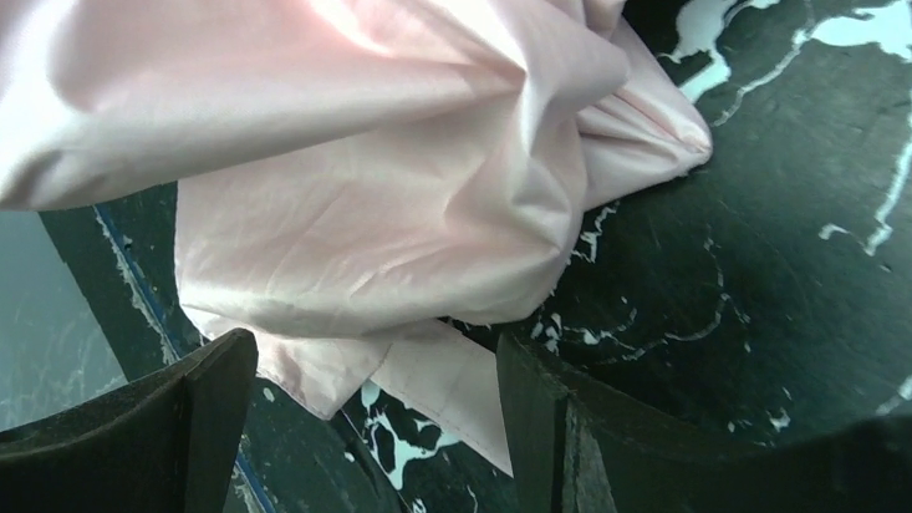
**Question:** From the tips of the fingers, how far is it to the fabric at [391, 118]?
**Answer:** It measures 7.4 centimeters.

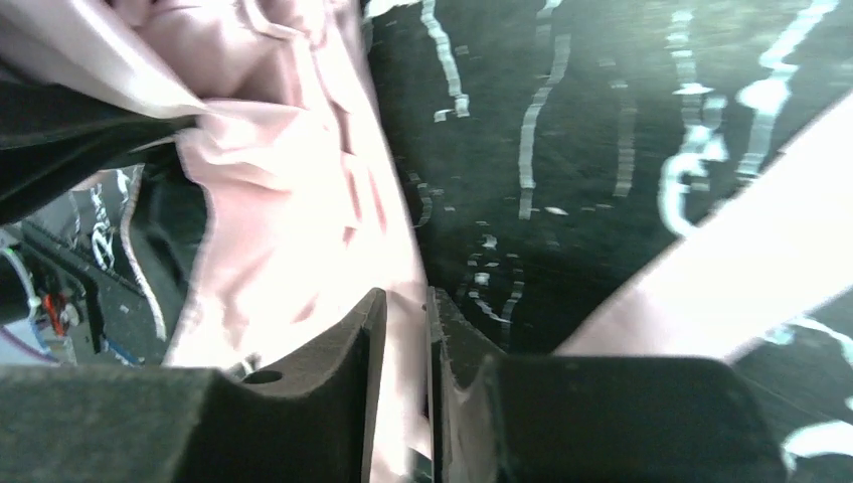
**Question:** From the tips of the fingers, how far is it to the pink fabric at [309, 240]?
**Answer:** It measures 3.9 centimeters.

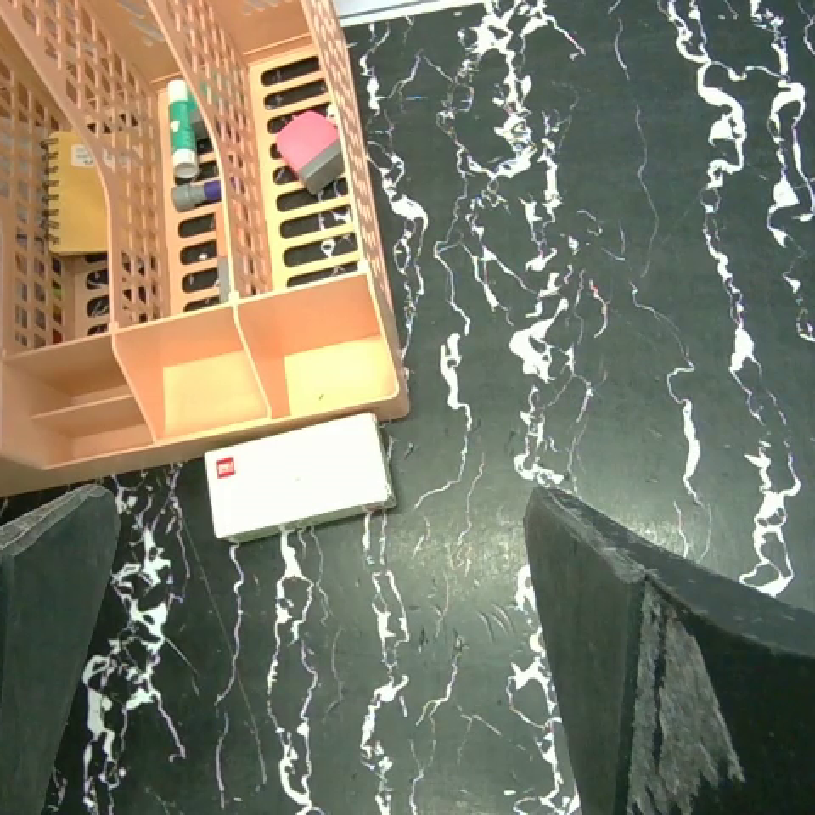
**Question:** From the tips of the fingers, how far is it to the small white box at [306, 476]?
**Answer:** It measures 30.7 centimeters.

